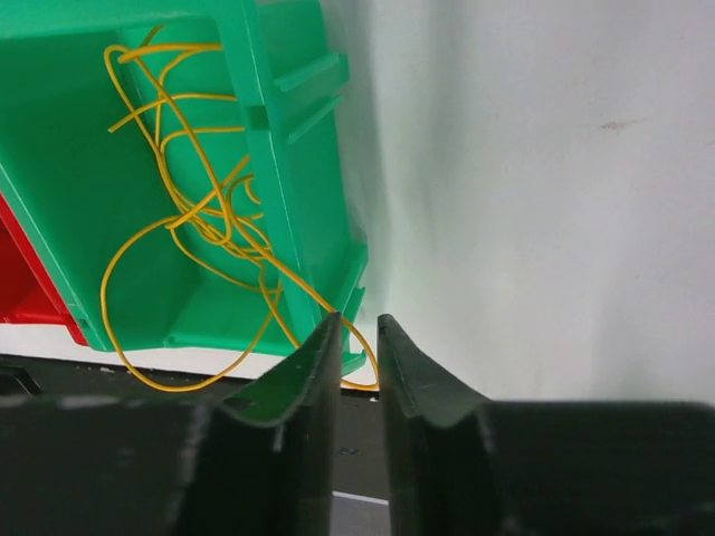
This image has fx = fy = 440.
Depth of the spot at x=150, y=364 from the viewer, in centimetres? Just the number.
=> 34.8
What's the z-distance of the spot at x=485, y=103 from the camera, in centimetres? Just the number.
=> 17.4
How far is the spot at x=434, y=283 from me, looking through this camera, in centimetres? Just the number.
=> 22.9
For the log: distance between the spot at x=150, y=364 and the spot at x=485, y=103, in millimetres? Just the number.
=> 314
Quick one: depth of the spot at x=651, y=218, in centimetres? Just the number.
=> 18.0
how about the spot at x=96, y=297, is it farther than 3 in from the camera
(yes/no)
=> yes
